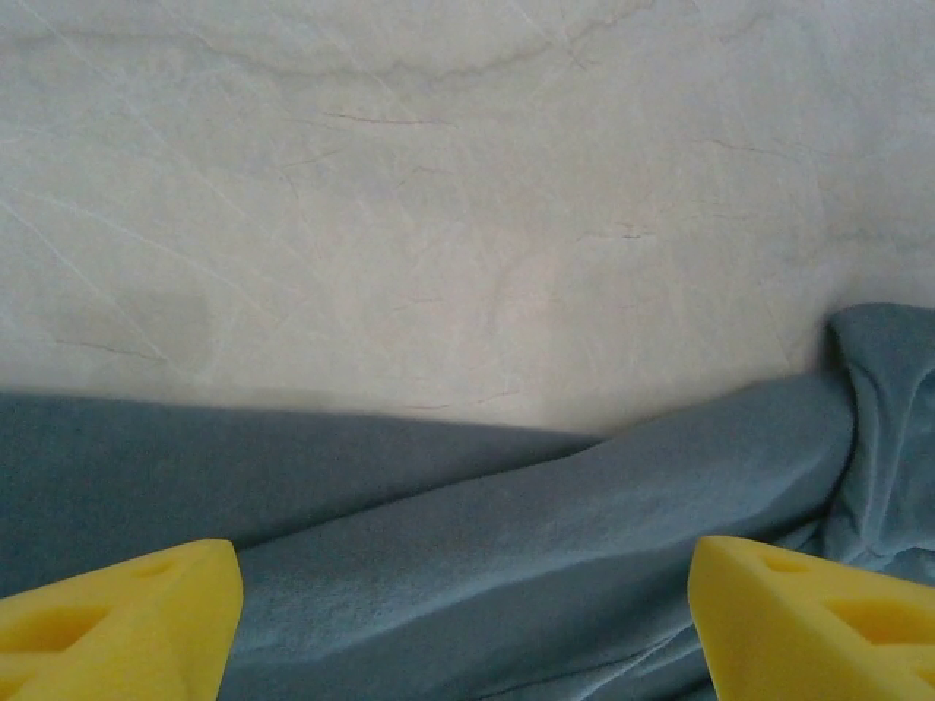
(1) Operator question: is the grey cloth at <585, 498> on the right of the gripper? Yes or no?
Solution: Yes.
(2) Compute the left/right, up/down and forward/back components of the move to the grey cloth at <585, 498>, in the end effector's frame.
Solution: Right by 4.1cm, then down by 5.3cm, then forward by 7.9cm.
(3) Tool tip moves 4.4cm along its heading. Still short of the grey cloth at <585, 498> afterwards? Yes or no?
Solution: Yes.
